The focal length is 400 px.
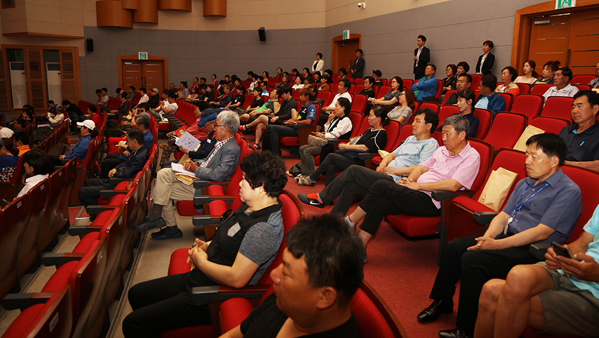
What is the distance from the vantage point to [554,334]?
152cm

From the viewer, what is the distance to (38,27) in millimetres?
12945

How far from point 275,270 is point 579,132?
301cm

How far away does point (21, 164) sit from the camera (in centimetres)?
455

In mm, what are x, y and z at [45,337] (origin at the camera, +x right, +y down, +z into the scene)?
(-723, 480, 1133)

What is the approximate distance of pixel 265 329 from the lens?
119cm

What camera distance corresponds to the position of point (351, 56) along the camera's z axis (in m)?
11.6

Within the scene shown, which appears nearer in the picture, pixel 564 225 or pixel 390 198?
pixel 564 225

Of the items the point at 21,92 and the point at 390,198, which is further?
the point at 21,92

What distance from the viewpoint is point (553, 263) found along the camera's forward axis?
1644mm

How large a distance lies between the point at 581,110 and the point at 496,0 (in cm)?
464

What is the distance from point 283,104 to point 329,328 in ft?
18.7

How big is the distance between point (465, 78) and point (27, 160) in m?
5.03

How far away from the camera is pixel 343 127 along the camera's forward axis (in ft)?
15.8

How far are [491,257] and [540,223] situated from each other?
30 cm

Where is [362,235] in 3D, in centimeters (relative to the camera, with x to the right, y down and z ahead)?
(43, 46, 272)

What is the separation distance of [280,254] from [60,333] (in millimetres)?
813

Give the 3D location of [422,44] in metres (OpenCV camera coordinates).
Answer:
(2.46, -2.49, 7.96)

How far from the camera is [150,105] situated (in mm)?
9438

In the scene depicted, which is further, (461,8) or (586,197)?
(461,8)

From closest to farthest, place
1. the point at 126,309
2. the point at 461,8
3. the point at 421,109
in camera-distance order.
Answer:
the point at 126,309
the point at 421,109
the point at 461,8

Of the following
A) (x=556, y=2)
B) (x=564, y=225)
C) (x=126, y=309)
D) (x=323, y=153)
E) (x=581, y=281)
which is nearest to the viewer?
(x=581, y=281)

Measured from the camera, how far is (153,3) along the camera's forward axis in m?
13.7
